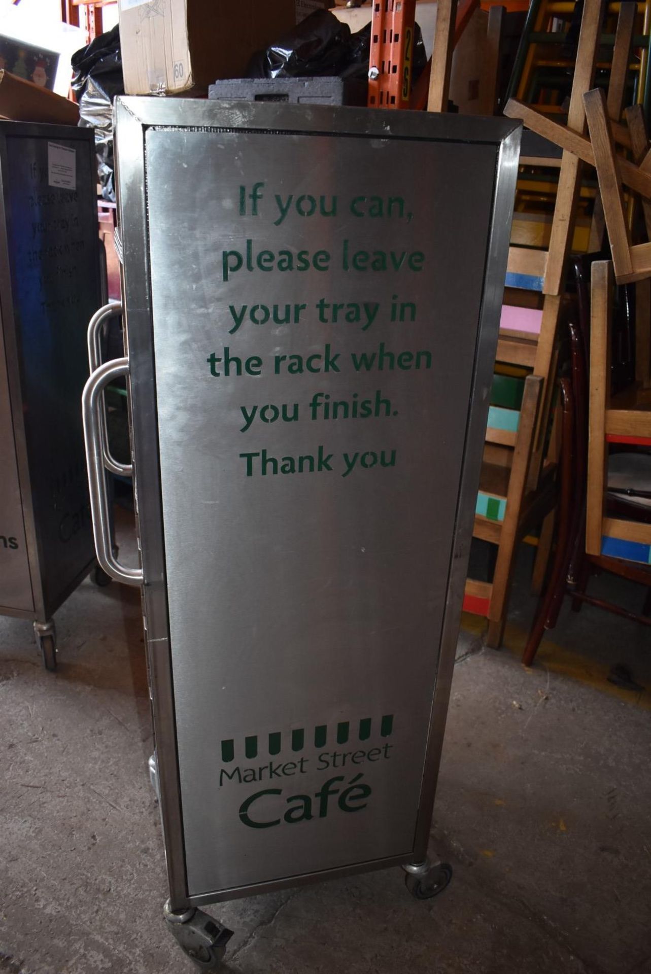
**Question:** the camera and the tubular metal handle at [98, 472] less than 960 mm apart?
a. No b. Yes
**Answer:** a

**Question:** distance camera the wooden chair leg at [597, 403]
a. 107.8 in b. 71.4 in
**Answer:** a

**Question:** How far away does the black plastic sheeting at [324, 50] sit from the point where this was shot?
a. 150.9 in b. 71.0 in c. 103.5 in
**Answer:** c

